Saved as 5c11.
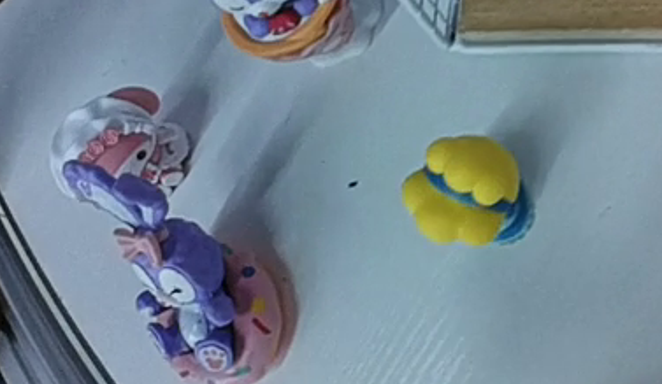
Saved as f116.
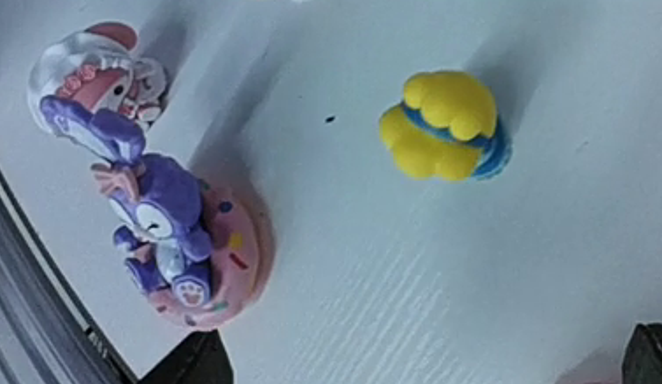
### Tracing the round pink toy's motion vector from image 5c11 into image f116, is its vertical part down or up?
up

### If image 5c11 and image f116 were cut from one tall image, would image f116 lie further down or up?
down

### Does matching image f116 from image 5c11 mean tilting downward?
yes

